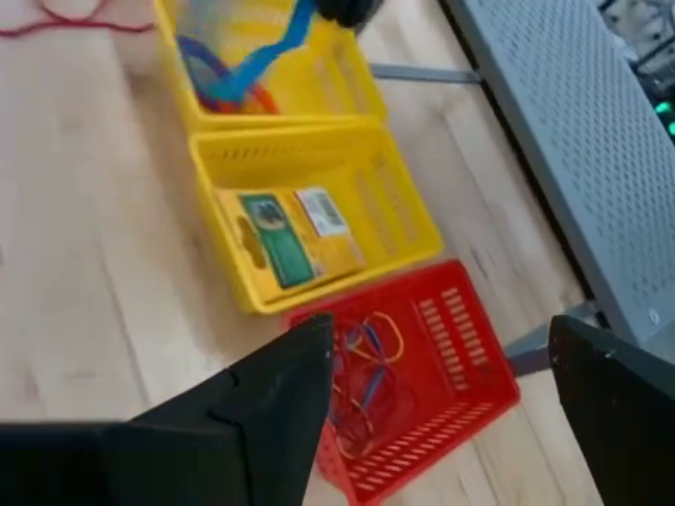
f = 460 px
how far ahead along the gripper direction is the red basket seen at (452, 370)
about 21.1 centimetres
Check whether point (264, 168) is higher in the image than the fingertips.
yes
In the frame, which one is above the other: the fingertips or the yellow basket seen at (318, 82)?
the yellow basket seen at (318, 82)
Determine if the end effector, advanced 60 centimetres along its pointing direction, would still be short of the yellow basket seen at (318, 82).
no
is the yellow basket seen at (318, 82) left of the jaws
yes
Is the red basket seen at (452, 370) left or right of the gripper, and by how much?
right 3.0 centimetres
